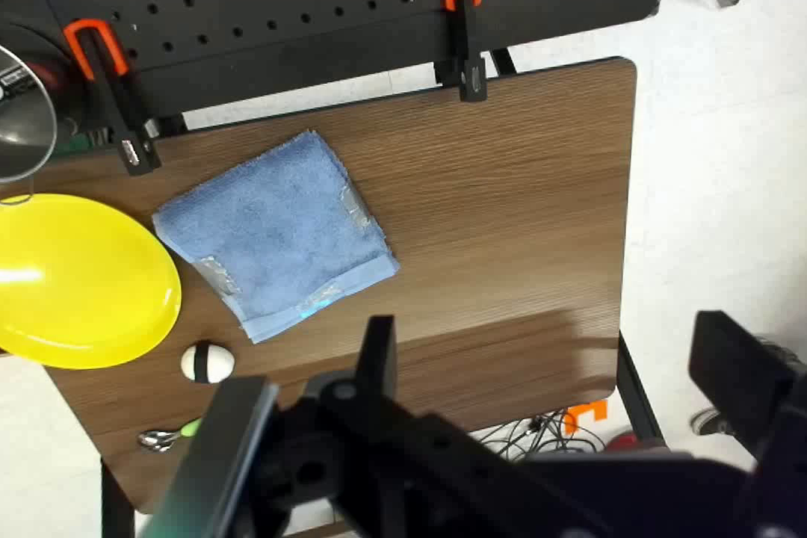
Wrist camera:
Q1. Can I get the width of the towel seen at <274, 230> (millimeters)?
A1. 159 millimeters

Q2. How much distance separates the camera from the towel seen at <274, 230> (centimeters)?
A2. 48.7 centimeters

